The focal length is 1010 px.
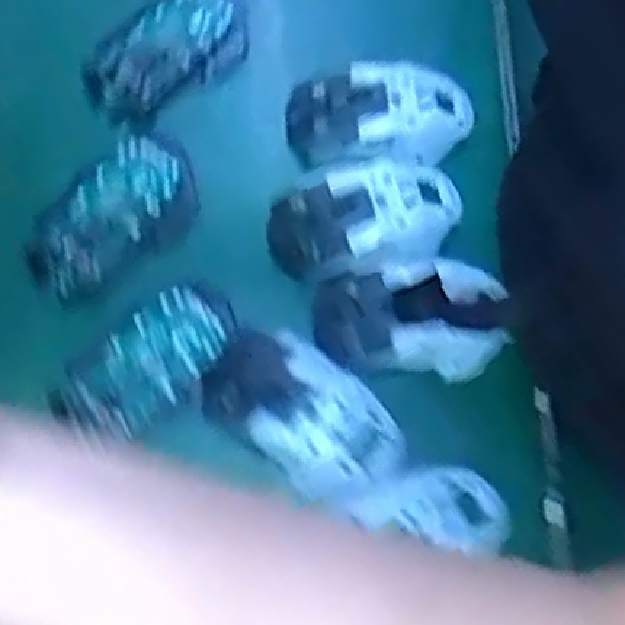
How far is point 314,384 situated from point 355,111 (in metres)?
0.166

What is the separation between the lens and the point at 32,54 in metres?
0.650

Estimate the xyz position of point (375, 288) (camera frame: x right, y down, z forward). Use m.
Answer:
(0.037, -0.014, 0.589)

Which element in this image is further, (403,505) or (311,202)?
(311,202)

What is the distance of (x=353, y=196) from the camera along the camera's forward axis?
1.980 feet

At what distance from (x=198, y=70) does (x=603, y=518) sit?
371 millimetres

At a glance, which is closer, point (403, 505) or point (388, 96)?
point (403, 505)

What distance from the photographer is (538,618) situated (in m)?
0.286

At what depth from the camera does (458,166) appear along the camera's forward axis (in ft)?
2.088

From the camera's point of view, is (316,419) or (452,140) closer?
(316,419)

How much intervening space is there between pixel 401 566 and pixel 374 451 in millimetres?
265

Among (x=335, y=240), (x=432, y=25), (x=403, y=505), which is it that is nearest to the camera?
(x=403, y=505)

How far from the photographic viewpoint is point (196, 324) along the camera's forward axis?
58.9cm

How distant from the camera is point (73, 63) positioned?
0.680m

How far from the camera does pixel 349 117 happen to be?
1.979ft

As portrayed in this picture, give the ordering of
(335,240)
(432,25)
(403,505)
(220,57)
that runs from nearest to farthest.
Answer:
(403,505) < (335,240) < (220,57) < (432,25)

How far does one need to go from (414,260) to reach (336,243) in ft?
0.159

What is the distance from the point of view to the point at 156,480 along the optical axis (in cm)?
29.6

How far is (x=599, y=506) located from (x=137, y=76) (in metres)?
0.382

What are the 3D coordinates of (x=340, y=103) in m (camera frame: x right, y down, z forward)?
(0.018, -0.129, 0.617)

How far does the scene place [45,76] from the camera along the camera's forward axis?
0.662 meters

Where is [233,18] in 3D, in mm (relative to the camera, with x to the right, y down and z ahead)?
(-53, -198, 670)

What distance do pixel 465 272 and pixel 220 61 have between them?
0.728ft
